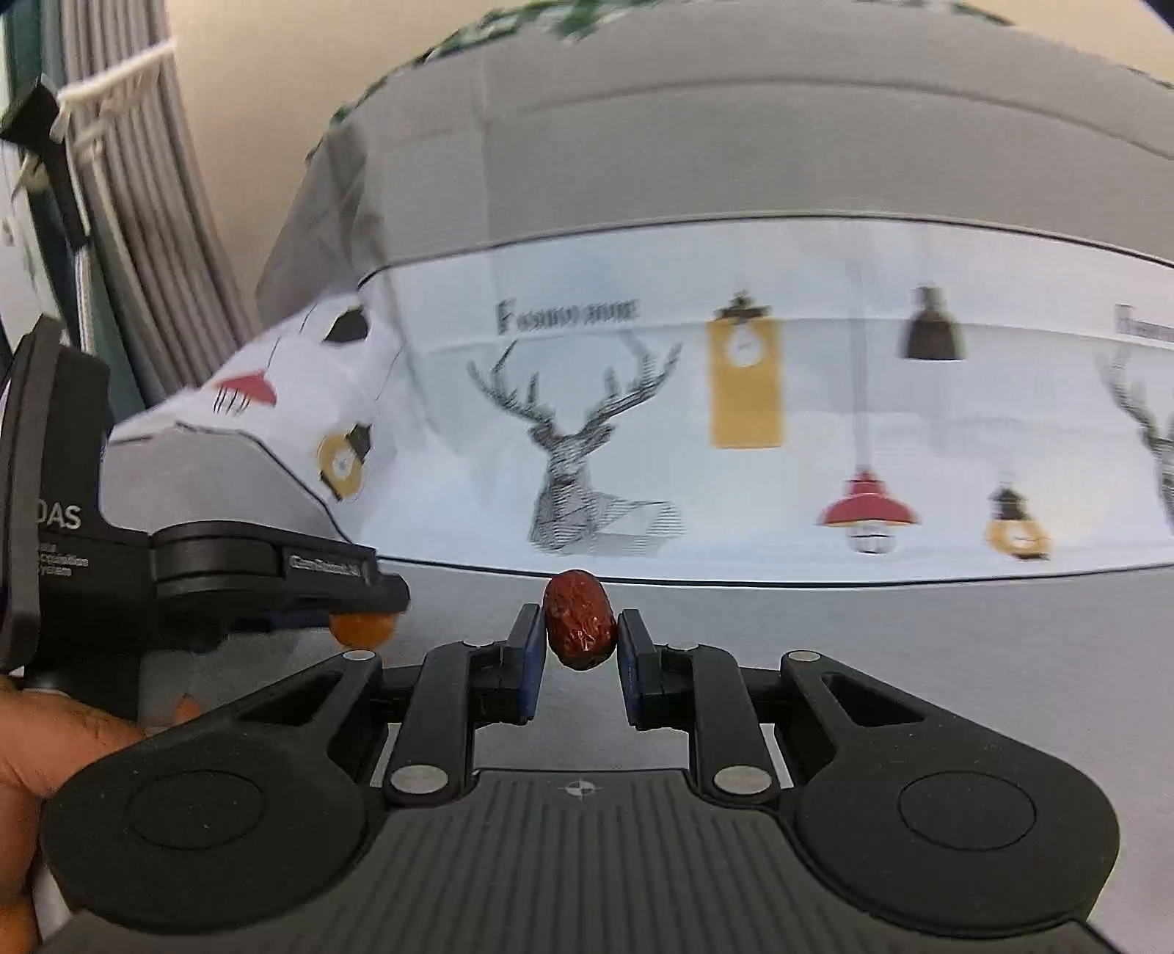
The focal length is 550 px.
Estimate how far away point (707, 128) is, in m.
0.38
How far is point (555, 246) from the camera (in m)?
0.45
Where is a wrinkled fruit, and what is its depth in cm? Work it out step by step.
Location: (580, 624)
Edges: (572, 570), (587, 668)
Size in pixels = sqrt((587 - 572)^2 + (668 - 570)^2) = 99 px
Real size ≈ 2.6 cm
Distance = focal length * real size / size in pixels = 550 * 2.6 / 99 = 14.4 cm
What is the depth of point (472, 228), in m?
0.46
